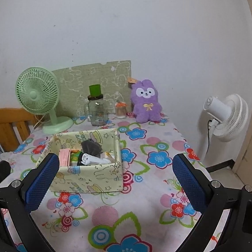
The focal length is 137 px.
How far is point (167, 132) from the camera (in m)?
0.517
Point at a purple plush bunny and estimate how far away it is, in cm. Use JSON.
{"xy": [146, 102], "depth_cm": 61.1}
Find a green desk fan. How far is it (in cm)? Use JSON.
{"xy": [38, 98], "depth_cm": 49.6}
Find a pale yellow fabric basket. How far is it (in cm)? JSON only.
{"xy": [90, 177], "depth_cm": 26.4}
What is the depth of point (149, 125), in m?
0.592
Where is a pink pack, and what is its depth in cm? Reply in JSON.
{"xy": [64, 157], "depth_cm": 32.9}
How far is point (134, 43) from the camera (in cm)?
62.6
